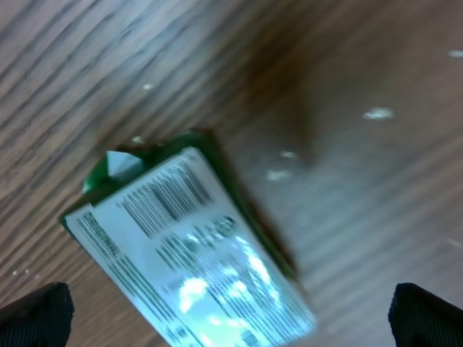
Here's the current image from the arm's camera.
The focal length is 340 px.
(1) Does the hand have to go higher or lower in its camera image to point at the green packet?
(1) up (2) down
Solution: (1) up
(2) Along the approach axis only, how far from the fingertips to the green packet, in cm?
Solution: 2.0 cm
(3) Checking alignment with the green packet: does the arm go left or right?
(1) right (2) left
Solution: (2) left
